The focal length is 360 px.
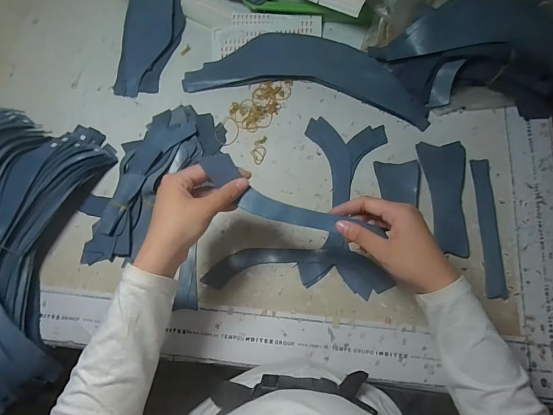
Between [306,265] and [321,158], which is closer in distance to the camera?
[306,265]

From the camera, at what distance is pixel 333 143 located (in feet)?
1.775

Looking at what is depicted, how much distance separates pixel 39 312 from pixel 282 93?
459mm

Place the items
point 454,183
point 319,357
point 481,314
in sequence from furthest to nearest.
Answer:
point 454,183
point 319,357
point 481,314

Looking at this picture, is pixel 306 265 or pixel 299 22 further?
pixel 299 22

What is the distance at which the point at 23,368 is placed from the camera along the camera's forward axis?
38.7 centimetres

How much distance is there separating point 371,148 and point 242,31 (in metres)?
0.283

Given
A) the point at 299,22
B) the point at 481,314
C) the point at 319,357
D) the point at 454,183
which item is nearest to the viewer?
the point at 481,314

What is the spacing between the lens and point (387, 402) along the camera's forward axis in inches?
15.37

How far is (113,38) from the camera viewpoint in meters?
0.595

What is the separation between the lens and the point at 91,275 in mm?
485

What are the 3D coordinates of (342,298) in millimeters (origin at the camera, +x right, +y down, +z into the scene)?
(87, 120, 472)

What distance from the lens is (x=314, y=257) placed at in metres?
0.485

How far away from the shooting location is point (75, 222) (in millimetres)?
508

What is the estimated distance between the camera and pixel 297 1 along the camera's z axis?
0.556 m

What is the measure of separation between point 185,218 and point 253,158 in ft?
0.739

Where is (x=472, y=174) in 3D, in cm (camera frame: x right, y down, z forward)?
(28.2, -4.7, 52.0)

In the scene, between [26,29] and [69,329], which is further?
[26,29]

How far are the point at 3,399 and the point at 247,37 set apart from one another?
22.09 inches

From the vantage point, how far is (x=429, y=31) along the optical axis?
0.515m

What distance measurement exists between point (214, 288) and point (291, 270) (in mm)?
104

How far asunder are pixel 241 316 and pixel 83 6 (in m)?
0.586

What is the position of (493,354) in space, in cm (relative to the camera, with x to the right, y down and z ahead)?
(18.4, 12.5, 30.5)
